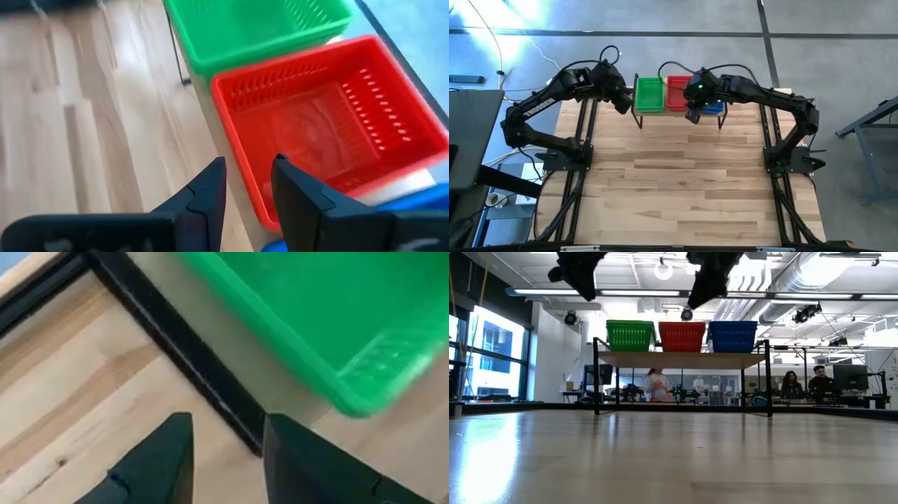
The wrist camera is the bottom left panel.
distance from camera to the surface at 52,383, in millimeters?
Roughly 392 millimeters

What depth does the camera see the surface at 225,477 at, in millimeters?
Roughly 385 millimeters

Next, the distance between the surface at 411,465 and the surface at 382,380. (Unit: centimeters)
Roughly 23.4 centimeters

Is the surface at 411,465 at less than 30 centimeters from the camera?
Nope

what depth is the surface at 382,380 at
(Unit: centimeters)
Roughly 18.5 centimeters

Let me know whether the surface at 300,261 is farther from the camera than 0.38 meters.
Nope

